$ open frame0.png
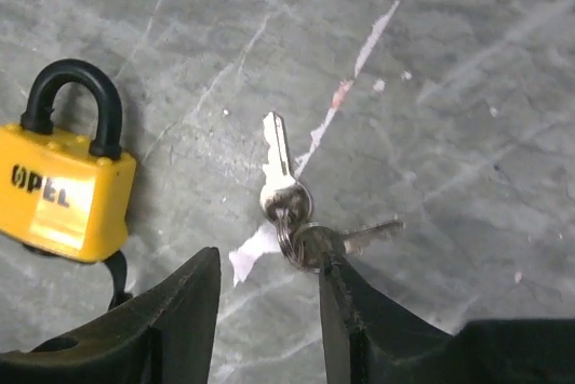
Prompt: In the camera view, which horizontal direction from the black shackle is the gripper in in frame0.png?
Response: Right.

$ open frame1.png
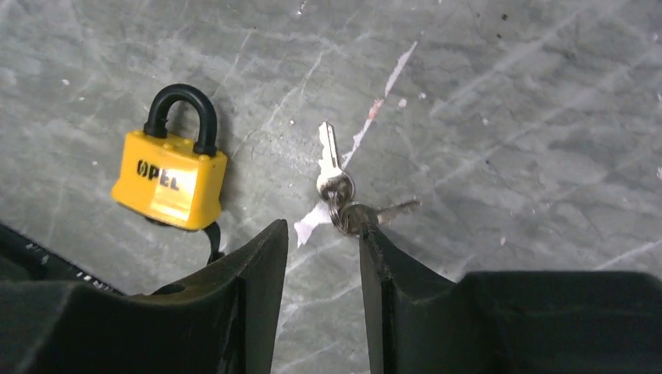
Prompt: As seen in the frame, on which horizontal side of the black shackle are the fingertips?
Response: Right.

